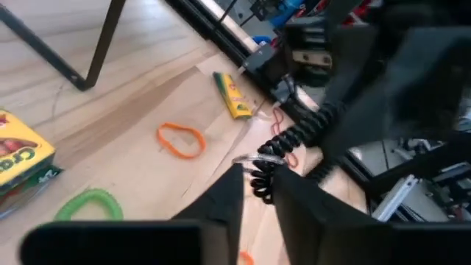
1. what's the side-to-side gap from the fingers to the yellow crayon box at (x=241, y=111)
5 millimetres left
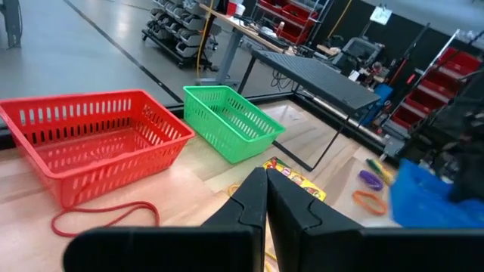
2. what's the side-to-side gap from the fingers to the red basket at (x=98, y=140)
190 millimetres left
